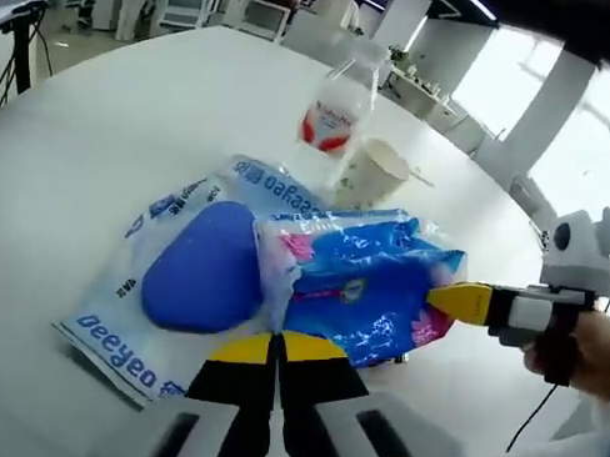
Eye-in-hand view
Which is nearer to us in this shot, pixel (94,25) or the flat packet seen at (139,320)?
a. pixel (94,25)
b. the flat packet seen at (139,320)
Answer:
b. the flat packet seen at (139,320)
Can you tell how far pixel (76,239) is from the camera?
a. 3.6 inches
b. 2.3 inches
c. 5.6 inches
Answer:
c. 5.6 inches
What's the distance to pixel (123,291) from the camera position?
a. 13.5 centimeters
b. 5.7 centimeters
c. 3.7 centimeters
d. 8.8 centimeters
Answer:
a. 13.5 centimeters
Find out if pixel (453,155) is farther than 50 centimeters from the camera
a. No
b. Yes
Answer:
b. Yes
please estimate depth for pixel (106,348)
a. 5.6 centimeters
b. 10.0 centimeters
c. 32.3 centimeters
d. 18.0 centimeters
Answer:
b. 10.0 centimeters
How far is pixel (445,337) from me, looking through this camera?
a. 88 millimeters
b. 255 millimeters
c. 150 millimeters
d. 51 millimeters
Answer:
b. 255 millimeters
